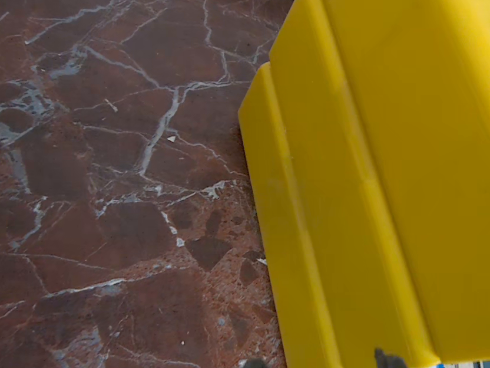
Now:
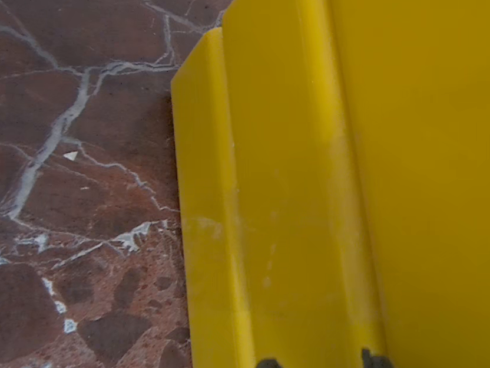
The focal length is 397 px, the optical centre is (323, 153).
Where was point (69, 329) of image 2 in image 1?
[179, 244]
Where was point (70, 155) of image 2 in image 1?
[171, 139]
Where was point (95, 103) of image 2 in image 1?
[183, 107]
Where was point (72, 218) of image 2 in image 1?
[175, 176]
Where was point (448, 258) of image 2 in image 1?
[377, 71]
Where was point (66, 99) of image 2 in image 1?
[166, 106]
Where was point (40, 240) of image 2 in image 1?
[158, 189]
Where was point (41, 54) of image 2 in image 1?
[149, 80]
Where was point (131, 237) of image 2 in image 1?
[213, 189]
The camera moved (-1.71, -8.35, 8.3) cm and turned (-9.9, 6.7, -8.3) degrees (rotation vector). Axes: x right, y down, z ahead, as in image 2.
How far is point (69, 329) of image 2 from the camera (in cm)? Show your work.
Match in image 1: (179, 244)
Lens distortion: small, but non-square pixels can throw off triangulation
Depth by eye ≈ 19.0 cm
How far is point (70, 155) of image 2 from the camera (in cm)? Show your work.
Match in image 1: (171, 139)
Lens distortion: small
Corrected for the turn = (171, 139) rotated by (9.9, -6.7, 8.3) degrees = (119, 39)
Parallax in y = 39 - 155 = -116 px
Pixels from centre = 39 - 153 = -114 px
Depth = (focal length * move down - pixels from centre * move ahead) / parallax = (397 * (-8.35) - (-114) * 8.3) / (-116) = (-3314.95 - (-946.2)) / (-116) = -2368.75 / (-116) = 20.4 cm
